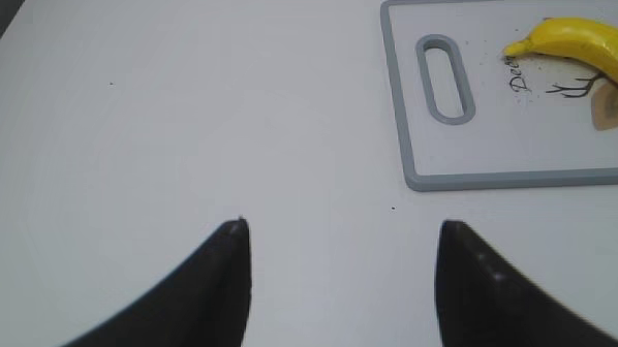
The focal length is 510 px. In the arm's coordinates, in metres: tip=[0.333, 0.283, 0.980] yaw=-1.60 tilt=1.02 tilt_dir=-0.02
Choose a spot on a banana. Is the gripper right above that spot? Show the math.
Banana: pixel (591, 41)
Spot straight below the gripper: below the image
Offset right in the image: about 0.216 m
Offset up in the image: about 0.282 m
Image right, in the arm's axes = (cos(yaw), sin(yaw)) = (cos(-1.60), sin(-1.60)) = (-0.029, -1.000)
Image up, in the arm's axes = (-sin(yaw), cos(yaw)) = (1.000, -0.029)
Move = offset right * image right + offset up * image up = 0.216 * (-0.029, -1.000) + 0.282 * (1.000, -0.029) = (0.276, -0.224) m
New position = tip + move = (0.333, 0.283) + (0.276, -0.224) = (0.609, 0.059) m
Length of the move = sqrt(0.276^2 + (-0.224)^2) = 0.355 m
Lined up (within 0.02 m)? 0.355 >= 0.02, so no
